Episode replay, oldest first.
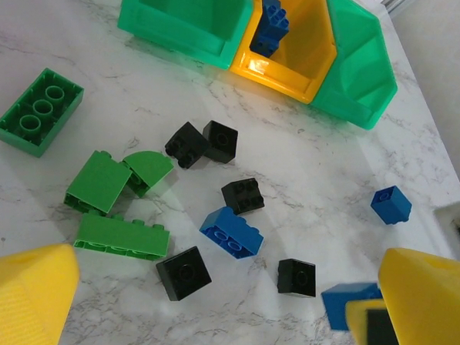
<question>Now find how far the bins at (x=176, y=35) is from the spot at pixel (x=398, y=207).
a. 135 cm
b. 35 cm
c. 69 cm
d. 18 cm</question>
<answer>b</answer>
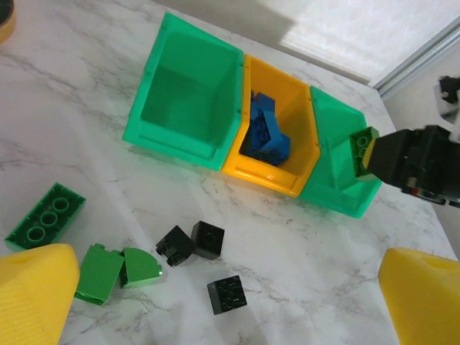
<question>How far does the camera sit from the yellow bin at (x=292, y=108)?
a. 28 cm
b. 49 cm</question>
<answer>b</answer>
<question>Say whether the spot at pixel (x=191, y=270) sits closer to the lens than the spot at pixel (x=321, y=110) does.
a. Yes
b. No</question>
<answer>a</answer>
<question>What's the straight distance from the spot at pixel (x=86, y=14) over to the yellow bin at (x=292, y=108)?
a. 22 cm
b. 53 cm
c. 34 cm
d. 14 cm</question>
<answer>c</answer>
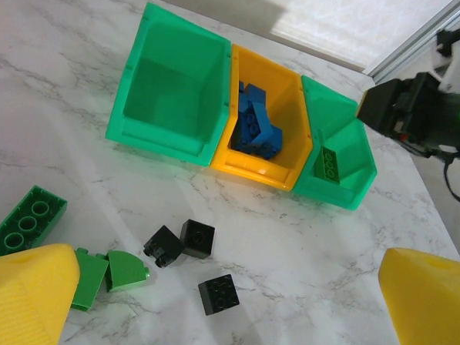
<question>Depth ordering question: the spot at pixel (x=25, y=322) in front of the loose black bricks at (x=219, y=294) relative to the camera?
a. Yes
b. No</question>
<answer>a</answer>
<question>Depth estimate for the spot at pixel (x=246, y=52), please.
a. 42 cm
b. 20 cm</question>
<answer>a</answer>
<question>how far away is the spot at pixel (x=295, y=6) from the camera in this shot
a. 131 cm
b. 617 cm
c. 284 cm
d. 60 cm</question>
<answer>d</answer>
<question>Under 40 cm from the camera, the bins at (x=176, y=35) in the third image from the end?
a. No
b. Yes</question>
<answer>b</answer>
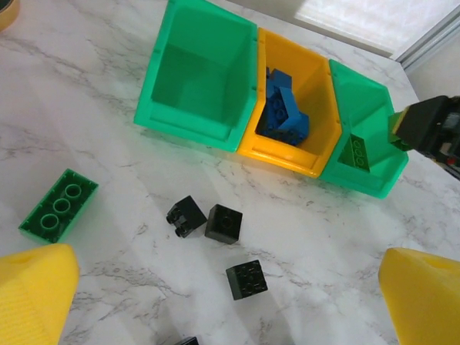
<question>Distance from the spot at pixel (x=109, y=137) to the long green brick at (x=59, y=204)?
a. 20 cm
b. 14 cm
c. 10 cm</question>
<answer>c</answer>
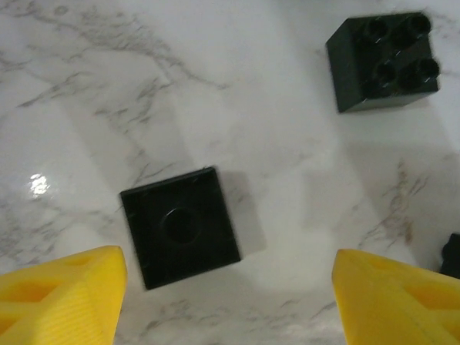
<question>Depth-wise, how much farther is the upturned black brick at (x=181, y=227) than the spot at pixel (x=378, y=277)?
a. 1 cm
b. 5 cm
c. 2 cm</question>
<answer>c</answer>
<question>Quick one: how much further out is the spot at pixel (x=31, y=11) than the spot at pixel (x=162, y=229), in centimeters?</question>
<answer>2 cm</answer>
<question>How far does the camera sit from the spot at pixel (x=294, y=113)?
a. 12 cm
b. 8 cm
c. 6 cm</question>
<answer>a</answer>
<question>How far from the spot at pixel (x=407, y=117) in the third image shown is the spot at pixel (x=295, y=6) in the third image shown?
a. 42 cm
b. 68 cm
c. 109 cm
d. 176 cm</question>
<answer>a</answer>
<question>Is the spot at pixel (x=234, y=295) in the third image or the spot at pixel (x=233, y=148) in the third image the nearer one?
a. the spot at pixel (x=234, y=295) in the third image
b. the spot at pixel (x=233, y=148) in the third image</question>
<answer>a</answer>
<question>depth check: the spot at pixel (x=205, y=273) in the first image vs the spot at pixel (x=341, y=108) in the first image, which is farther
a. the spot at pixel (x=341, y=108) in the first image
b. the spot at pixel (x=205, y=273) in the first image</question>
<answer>a</answer>
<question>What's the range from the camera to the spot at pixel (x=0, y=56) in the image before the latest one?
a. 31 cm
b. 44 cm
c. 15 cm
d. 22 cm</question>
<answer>a</answer>
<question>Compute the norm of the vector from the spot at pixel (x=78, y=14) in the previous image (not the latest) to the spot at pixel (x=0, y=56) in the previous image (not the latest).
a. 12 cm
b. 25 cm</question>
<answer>a</answer>
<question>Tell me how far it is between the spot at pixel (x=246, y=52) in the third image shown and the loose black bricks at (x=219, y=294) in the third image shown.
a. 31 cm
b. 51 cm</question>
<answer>a</answer>
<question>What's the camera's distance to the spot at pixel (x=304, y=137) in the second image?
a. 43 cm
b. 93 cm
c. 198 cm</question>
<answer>a</answer>
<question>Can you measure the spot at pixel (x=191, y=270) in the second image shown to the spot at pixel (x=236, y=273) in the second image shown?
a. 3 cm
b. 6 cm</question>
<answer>b</answer>
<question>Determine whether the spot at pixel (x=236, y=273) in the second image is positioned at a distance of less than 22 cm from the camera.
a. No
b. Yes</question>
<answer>a</answer>
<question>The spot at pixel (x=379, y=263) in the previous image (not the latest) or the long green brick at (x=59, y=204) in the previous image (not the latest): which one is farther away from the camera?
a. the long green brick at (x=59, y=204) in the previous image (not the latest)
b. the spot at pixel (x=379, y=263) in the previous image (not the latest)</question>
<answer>b</answer>
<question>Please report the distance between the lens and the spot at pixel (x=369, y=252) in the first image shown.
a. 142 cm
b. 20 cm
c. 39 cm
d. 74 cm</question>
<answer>c</answer>
